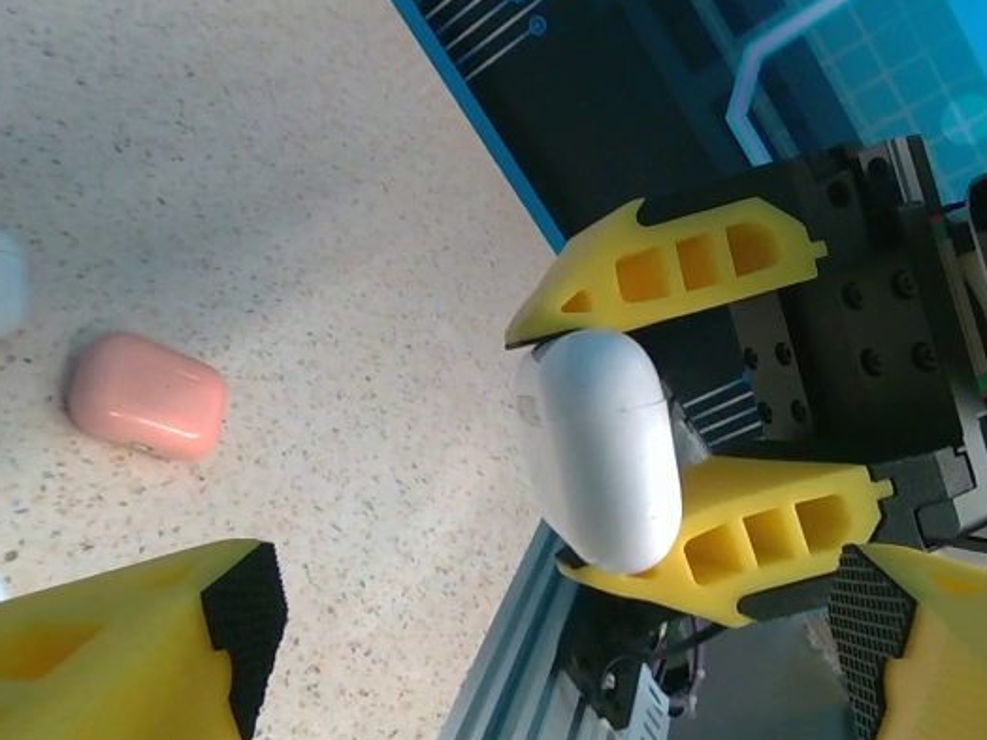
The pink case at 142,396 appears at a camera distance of 11.2 inches.
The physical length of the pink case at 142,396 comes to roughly 2.3 inches.
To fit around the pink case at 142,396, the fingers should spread 1.6 inches.
